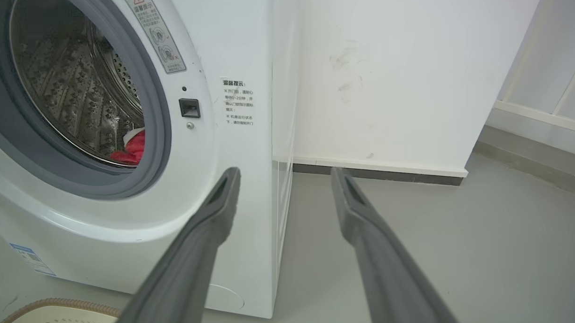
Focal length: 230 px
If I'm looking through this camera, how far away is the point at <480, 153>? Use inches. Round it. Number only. 46
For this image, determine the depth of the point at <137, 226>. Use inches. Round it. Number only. 16
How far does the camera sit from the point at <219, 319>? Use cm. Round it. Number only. 51
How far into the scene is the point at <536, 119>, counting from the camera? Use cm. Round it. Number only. 110
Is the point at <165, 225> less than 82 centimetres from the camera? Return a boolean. true
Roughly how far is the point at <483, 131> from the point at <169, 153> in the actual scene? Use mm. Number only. 1514
